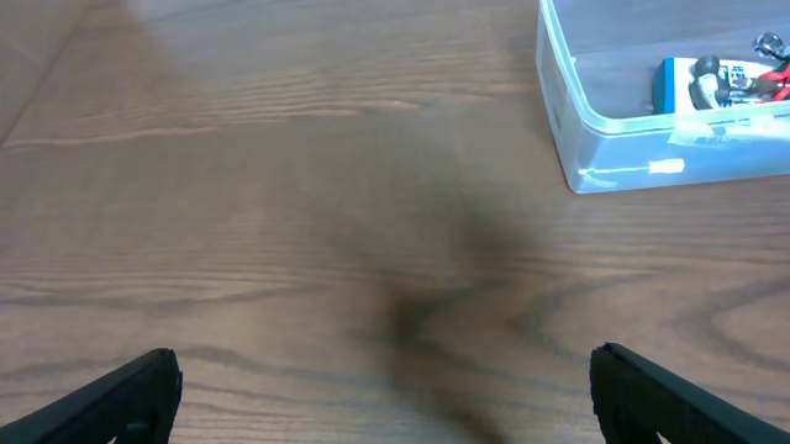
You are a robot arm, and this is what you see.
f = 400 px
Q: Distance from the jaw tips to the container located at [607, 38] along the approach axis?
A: That'd be 34.9 centimetres.
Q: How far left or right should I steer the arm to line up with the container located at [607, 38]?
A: Close to 20.1 centimetres to the right.
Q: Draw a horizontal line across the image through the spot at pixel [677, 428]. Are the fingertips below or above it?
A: The fingertips appear above the spot at pixel [677, 428] in the image.
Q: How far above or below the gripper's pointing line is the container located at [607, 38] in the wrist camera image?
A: Looks like 6.2 centimetres up.
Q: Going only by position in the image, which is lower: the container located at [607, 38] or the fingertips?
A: The fingertips are lower in the image.
